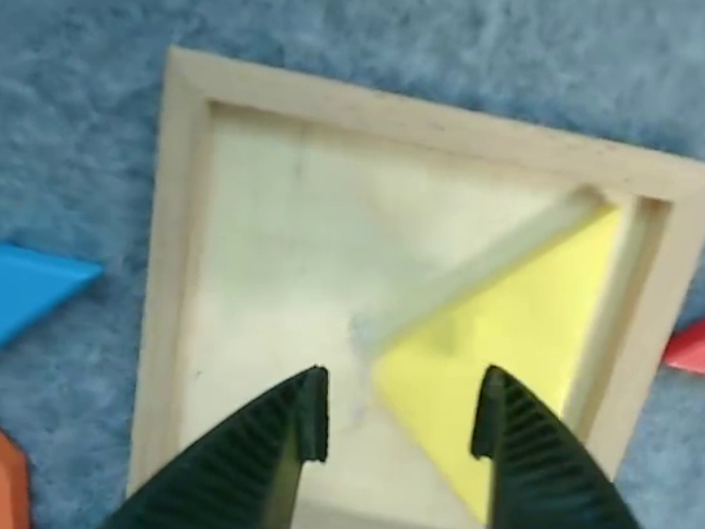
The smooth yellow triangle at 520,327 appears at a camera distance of 13.7 centimeters.
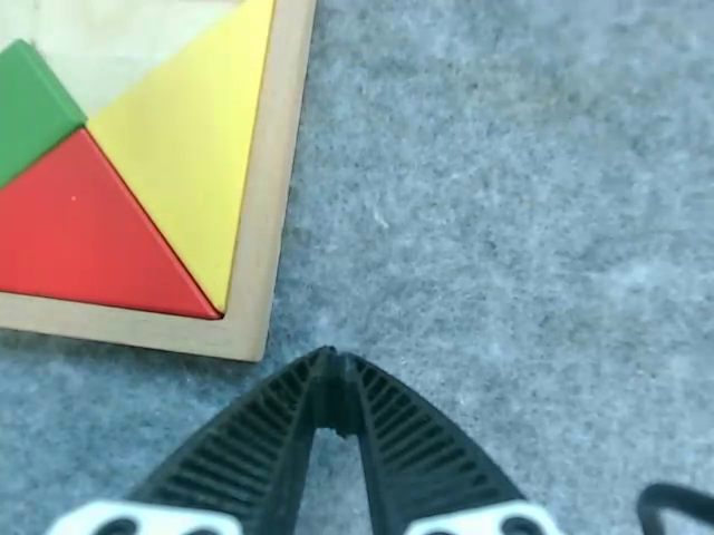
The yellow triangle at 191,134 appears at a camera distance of 13.9 centimeters.
